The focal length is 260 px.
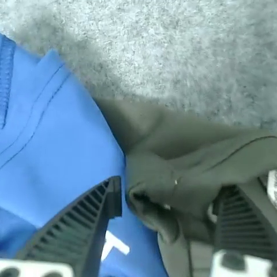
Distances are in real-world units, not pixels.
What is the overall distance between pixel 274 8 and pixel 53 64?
13.3 centimetres

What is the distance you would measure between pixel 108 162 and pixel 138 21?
0.329 feet

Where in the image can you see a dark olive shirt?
(206,167)

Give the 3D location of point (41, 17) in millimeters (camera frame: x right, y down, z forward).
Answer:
(-72, -90, 194)

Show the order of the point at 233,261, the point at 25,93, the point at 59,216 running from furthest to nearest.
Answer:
the point at 25,93 > the point at 59,216 > the point at 233,261

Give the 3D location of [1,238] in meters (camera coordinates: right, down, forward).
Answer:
(-0.090, 0.066, 0.171)

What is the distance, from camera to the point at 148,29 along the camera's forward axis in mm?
174

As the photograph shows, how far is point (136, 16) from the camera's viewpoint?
0.176 meters

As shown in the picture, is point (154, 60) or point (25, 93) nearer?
point (25, 93)

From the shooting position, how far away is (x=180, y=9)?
0.553ft

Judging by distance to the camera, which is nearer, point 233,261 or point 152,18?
point 233,261

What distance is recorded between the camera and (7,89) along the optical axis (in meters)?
0.151

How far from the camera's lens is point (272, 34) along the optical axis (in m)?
0.156

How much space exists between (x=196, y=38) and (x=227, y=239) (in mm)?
125

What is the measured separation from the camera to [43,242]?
8.5 cm

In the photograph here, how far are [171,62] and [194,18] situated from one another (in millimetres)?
30

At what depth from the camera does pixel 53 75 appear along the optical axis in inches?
5.77

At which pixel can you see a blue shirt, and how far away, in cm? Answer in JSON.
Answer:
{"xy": [28, 150], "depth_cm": 14.5}

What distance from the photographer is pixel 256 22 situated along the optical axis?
15.8 centimetres
